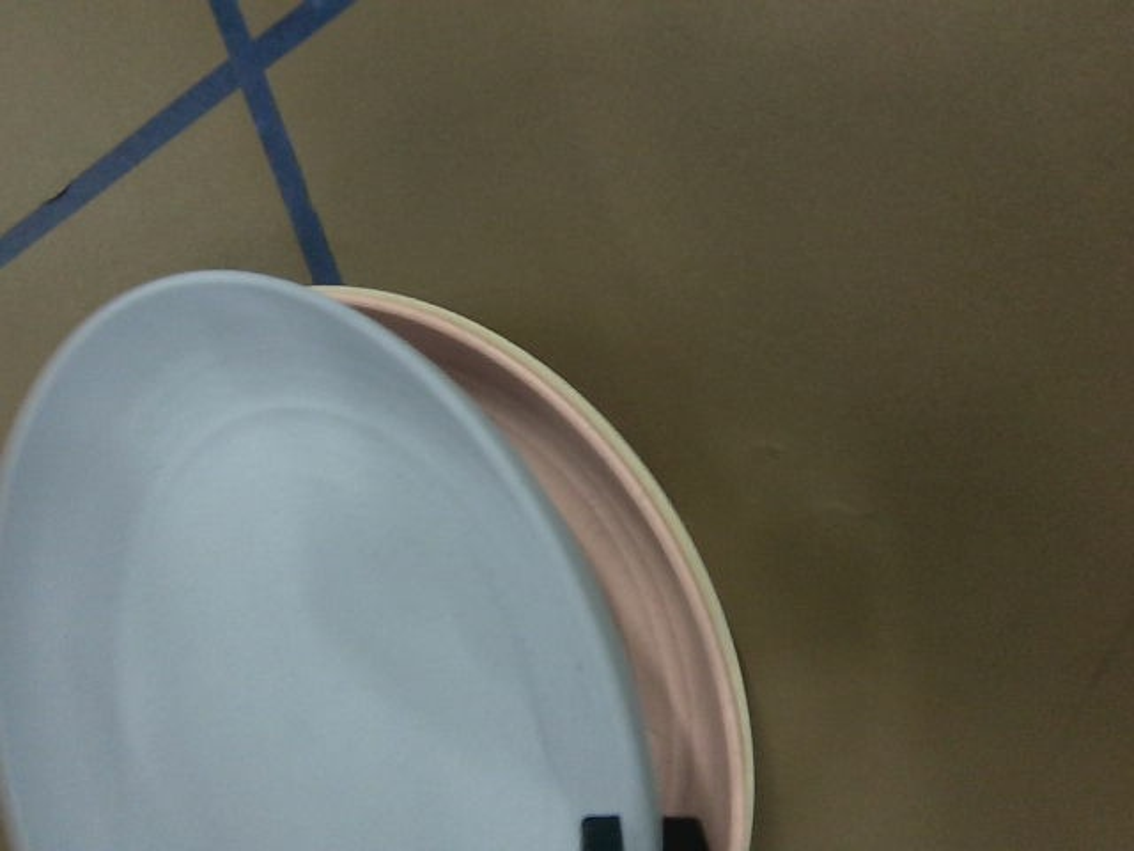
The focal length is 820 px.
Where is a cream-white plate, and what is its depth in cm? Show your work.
Location: (718, 639)
Endpoints: (432, 305), (754, 787)
Span in pixels = √((754 - 432)² + (787 - 305)²) = 580 px
True span ≈ 14.2 cm
Distance from the camera = focal length · true span / span in pixels = 820 · 14.2 / 580 = 20.1 cm
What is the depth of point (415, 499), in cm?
20.1
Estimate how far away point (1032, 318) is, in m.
0.175
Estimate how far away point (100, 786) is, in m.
0.234
